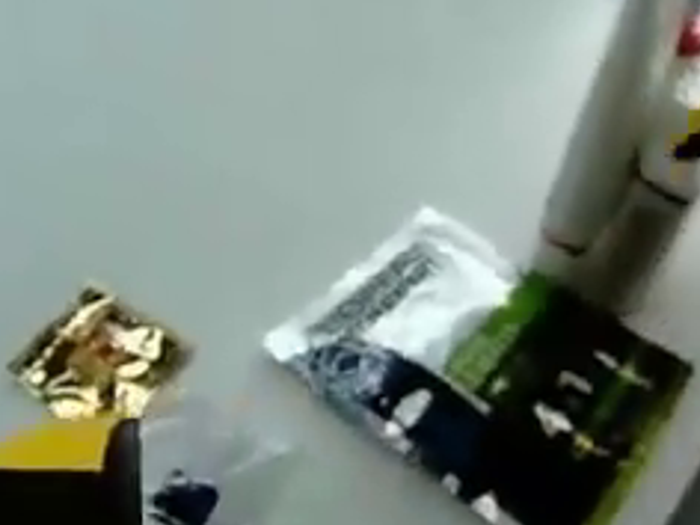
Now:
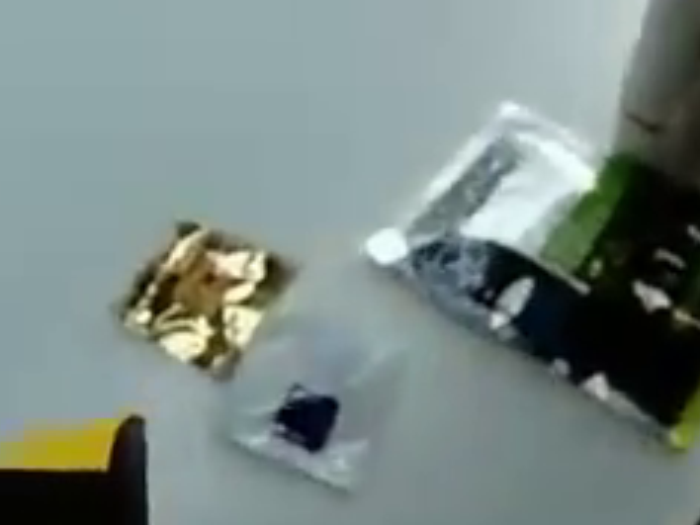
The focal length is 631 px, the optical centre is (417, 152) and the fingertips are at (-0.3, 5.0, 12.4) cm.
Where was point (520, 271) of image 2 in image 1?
[419, 382]
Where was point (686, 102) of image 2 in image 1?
[611, 226]
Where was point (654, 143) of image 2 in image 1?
[573, 266]
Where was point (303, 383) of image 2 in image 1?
[185, 470]
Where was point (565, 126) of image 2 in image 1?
[483, 238]
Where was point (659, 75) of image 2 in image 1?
[583, 197]
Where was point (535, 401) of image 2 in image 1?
[422, 515]
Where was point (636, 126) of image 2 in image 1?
[555, 247]
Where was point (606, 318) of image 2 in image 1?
[502, 439]
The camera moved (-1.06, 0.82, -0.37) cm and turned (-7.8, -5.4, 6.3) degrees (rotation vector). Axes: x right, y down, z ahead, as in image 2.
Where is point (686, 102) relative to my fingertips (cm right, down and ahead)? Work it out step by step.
Match in image 1: (611, 226)
Lens distortion: too large to triangulate
Depth by eye ≈ 26.0 cm
Right of the camera ≈ 11.9 cm
Down from the camera ≈ -2.2 cm
From the fingertips = (right, down, depth) − fingertips = (11.9, -2.2, 26.0) − (-0.3, 5.0, 12.4) = (12.2, -7.2, 13.6) cm
Between the fingers? no
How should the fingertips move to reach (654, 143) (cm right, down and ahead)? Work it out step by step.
Match in image 1: (573, 266)
Lens distortion: too large to triangulate
Depth by eye ≈ 28.1 cm
Right of the camera ≈ 11.1 cm
Down from the camera ≈ -0.4 cm
From the fingertips = (right, down, depth) − fingertips = (11.1, -0.4, 28.1) − (-0.3, 5.0, 12.4) = (11.4, -5.4, 15.7) cm
Between the fingers? no
